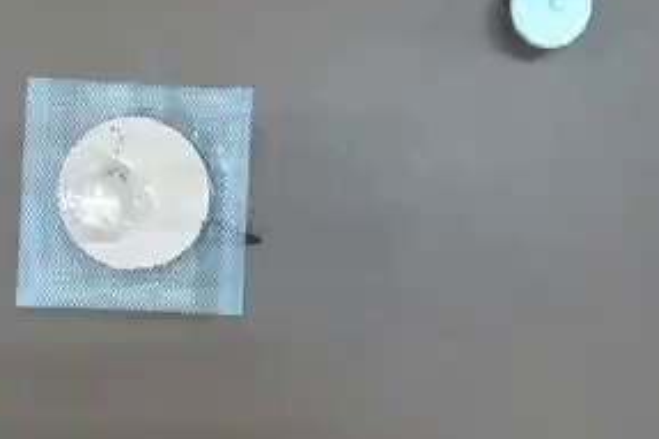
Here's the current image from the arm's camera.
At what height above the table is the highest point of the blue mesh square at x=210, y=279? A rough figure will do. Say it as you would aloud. Thirteen centimetres
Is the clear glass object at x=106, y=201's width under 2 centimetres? Nope
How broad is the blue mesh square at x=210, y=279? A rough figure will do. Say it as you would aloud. Twelve centimetres
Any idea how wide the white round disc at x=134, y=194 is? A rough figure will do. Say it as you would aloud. Eight centimetres
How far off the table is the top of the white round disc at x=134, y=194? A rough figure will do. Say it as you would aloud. Thirteen centimetres
